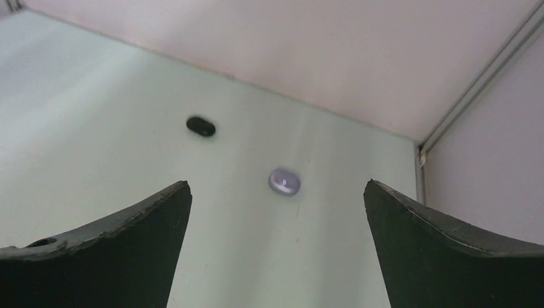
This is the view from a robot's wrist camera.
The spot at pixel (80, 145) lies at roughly 57.5cm from the camera.
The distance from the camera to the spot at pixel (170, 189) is 12.8cm.
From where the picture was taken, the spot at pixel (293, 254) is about 51.2cm away.
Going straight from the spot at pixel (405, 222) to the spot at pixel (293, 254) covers 43.6cm.
